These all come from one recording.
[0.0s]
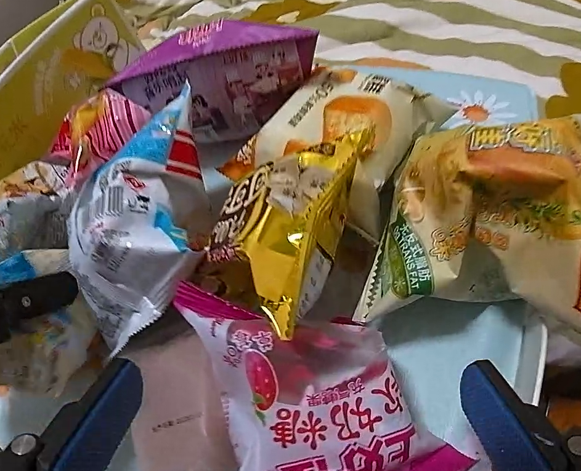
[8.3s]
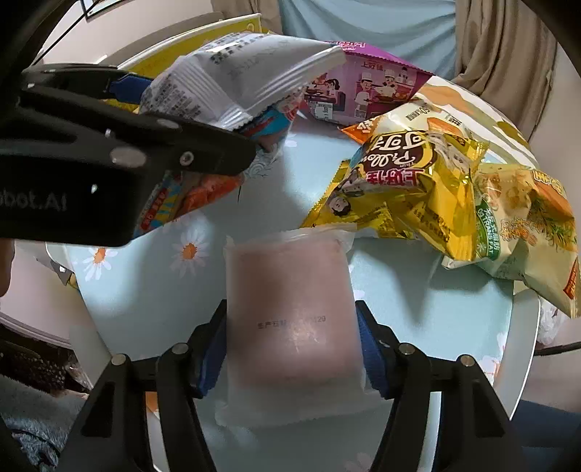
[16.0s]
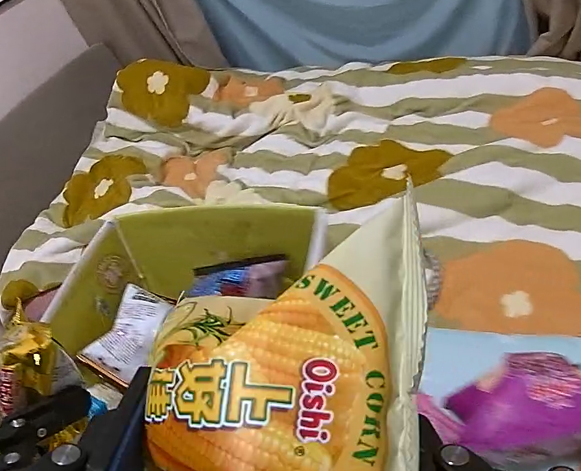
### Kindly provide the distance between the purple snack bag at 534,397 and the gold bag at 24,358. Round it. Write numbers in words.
Twenty-nine centimetres.

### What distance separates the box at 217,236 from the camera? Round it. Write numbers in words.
Forty centimetres.

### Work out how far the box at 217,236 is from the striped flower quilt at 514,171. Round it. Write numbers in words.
Fifty-nine centimetres.

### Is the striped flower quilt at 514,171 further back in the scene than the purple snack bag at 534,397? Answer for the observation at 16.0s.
Yes.

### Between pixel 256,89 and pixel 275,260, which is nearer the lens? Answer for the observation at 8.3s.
Pixel 256,89.

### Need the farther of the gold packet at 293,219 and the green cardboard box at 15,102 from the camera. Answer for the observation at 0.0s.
The green cardboard box.

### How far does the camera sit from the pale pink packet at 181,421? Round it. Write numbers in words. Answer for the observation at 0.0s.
Fifteen centimetres.

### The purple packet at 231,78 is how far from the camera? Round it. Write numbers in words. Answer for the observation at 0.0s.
Twenty-one centimetres.

